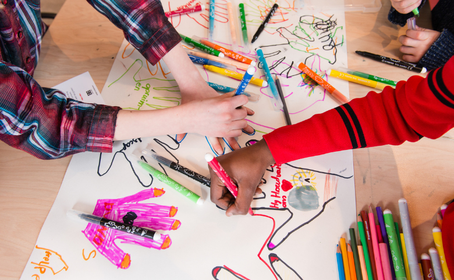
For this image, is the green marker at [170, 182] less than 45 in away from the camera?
yes

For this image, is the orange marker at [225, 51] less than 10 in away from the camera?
no

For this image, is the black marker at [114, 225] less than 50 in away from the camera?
yes

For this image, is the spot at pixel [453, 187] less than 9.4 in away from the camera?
no

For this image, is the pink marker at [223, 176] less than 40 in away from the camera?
yes

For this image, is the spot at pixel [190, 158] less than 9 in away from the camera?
no

